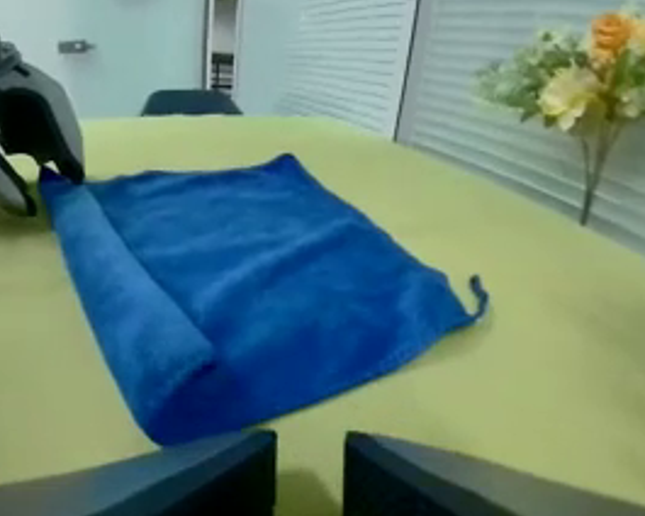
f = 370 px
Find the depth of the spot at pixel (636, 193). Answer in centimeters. approximately 32.6 centimeters
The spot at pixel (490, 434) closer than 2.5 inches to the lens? no
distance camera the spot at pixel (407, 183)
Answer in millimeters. approximately 403 millimeters
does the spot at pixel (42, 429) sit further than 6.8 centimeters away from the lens yes
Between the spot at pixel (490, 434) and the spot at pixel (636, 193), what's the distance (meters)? approximately 0.363 meters
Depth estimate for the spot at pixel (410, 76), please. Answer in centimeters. approximately 60.9 centimeters
